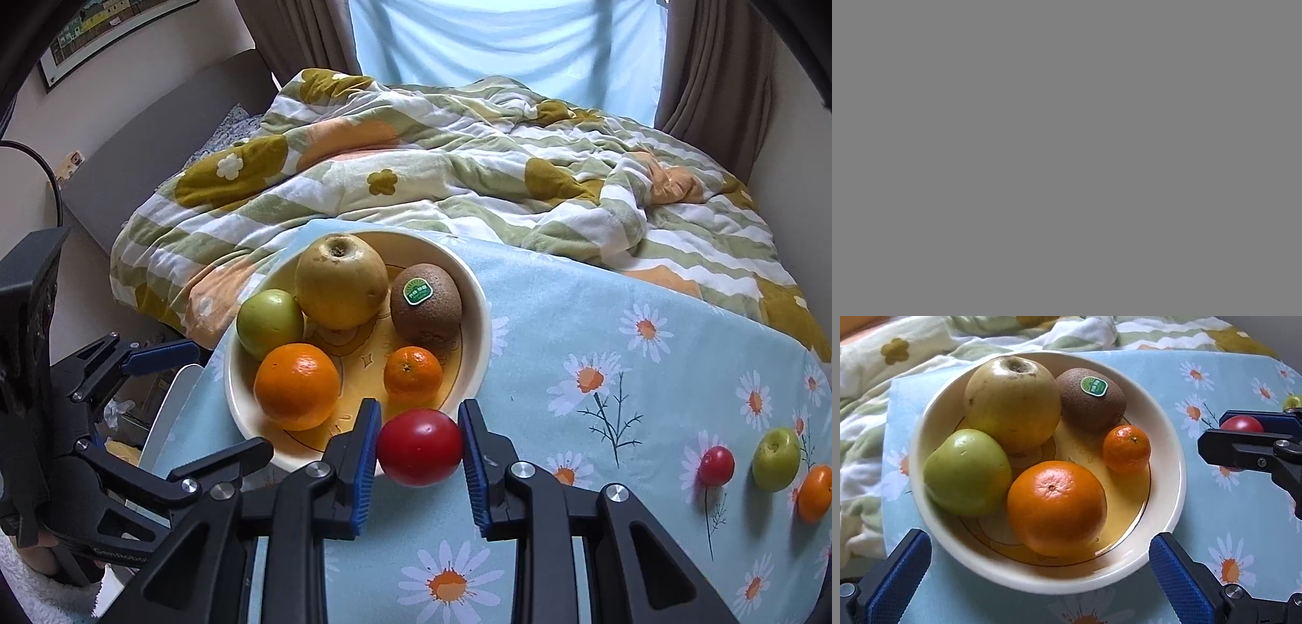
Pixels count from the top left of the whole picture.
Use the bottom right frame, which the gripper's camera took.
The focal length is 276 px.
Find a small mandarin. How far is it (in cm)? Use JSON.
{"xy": [1126, 448], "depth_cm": 18.8}
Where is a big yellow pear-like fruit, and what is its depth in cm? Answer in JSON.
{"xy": [1012, 405], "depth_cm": 17.2}
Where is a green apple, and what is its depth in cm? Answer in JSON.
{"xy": [967, 472], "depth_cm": 14.9}
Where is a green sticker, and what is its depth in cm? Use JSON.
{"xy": [1094, 385], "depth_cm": 20.9}
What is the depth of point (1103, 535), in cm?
18.3
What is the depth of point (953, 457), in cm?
14.9
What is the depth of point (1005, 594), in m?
0.163
